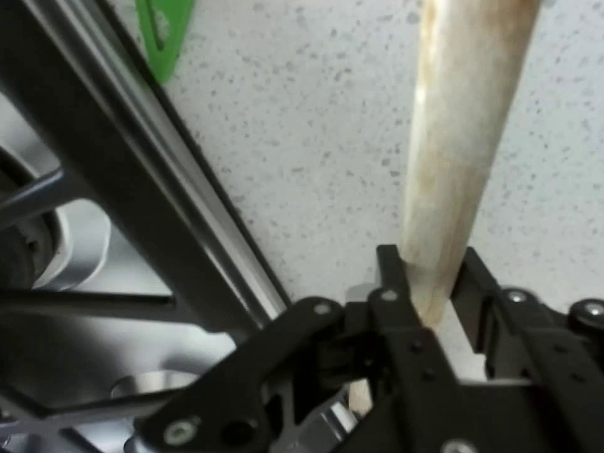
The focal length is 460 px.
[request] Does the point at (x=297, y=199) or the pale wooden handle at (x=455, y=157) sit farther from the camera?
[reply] point at (x=297, y=199)
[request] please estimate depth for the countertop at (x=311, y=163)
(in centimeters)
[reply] 19.2
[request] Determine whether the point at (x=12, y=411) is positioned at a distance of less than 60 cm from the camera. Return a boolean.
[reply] true
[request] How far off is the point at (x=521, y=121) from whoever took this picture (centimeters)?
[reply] 17.0
